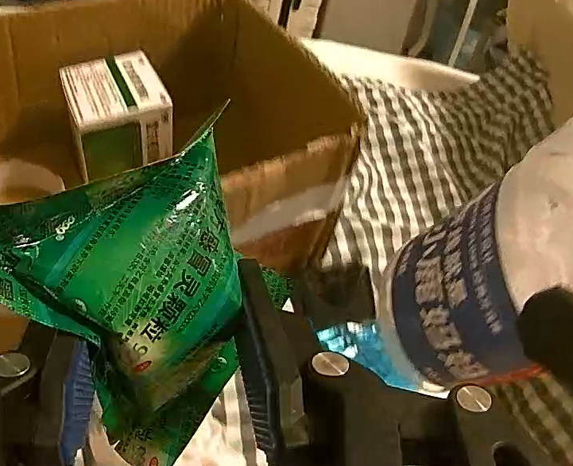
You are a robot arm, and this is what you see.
Behind pixel (489, 227), at a greater camera distance, sits pixel (470, 135), by 46 centimetres.
Behind pixel (267, 208), at a greater camera distance, sits pixel (194, 20), by 13 centimetres.
Behind pixel (136, 279), at a greater camera distance, sits pixel (434, 157), by 44 centimetres.
Pixel (360, 432) is at a depth of 7 centimetres.
The straight-line distance between pixel (489, 227) and pixel (470, 135) is 51 centimetres.
